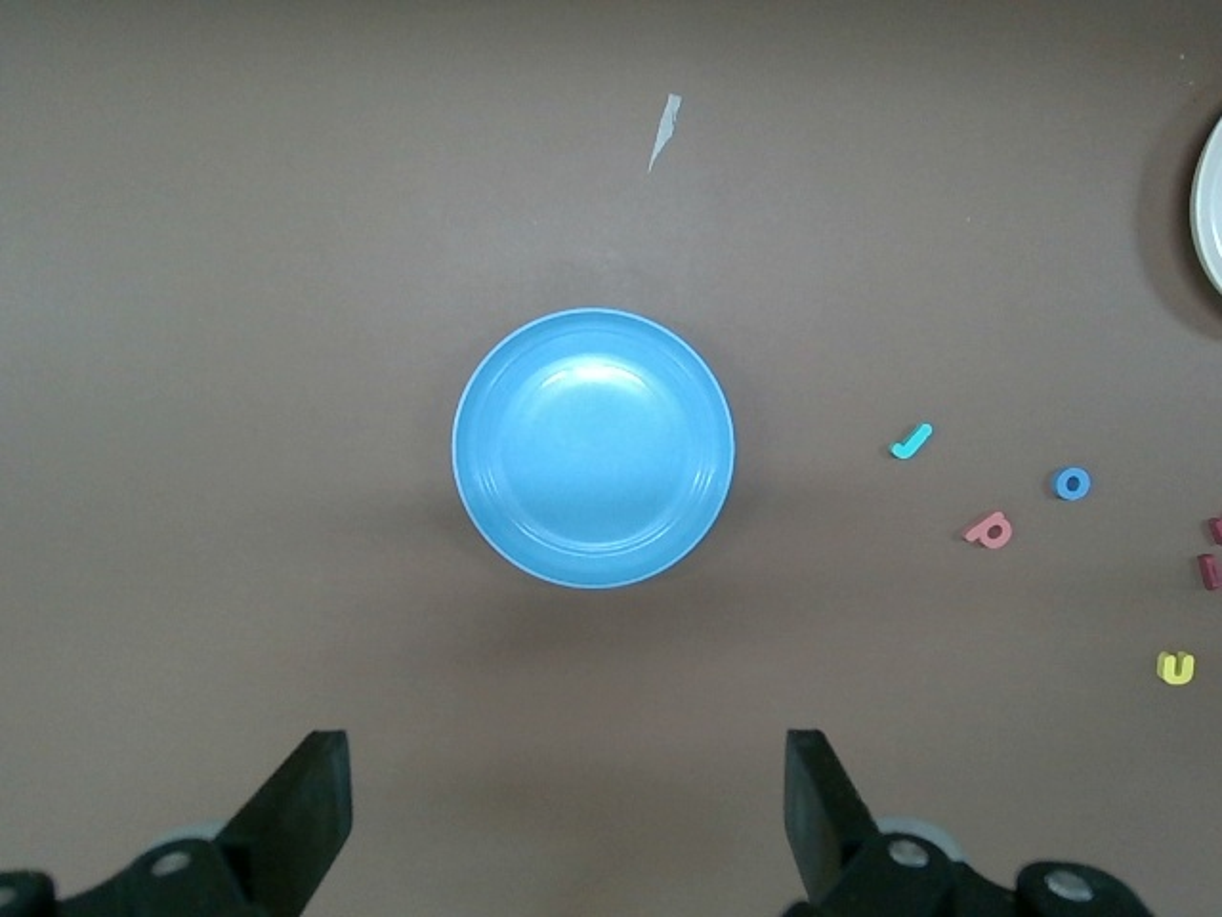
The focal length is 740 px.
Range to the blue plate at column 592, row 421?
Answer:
53.5 centimeters.
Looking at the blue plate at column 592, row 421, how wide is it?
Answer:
19.7 centimeters.
